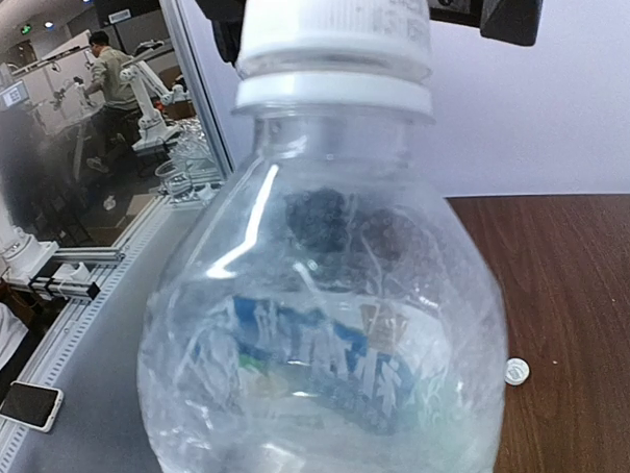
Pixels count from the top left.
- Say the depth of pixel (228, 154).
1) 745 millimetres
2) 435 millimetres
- 1)
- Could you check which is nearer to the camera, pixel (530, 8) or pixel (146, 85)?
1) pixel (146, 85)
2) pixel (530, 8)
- 2)
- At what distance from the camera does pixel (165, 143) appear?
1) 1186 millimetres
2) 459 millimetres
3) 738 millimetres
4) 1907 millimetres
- 1)
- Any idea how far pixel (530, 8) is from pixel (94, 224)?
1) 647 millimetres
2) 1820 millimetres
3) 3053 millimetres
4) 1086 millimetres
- 3)
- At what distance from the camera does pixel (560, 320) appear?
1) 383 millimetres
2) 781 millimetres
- 1)
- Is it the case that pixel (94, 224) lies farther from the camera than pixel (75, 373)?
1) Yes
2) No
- 1)
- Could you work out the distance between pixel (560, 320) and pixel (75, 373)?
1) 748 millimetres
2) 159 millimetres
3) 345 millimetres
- 1)
